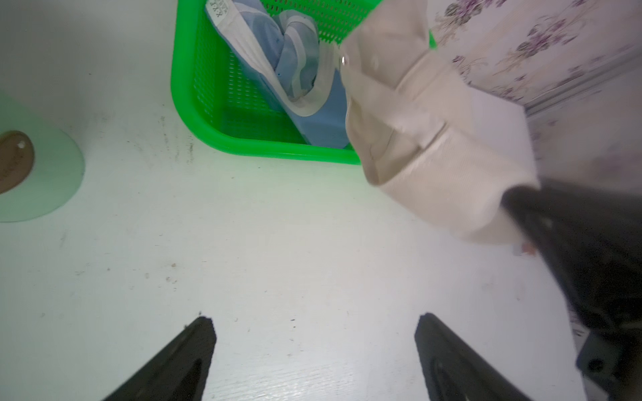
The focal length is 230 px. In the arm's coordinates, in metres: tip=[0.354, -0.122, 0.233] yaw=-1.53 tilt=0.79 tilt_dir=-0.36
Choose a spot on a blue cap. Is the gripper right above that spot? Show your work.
Blue cap: at (295, 58)
Going straight down, the gripper lands at: (254, 279)
Offset right in the image ≈ 0.028 m
Offset up in the image ≈ 0.265 m
Image right, in the arm's axes = (cos(yaw), sin(yaw)) = (cos(-1.53), sin(-1.53)) = (0.041, -0.999)
Image up, in the arm's axes = (-sin(yaw), cos(yaw)) = (0.999, 0.041)
Move = offset right * image right + offset up * image up = 0.028 * (0.041, -0.999) + 0.265 * (0.999, 0.041) = (0.266, -0.017) m
Target = tip + move = (0.354, -0.122) + (0.266, -0.017) = (0.620, -0.139) m
Length of the move = sqrt(0.266^2 + (-0.017)^2) = 0.267 m
Lined up (within 0.02 m)? 0.267 >= 0.02, so no
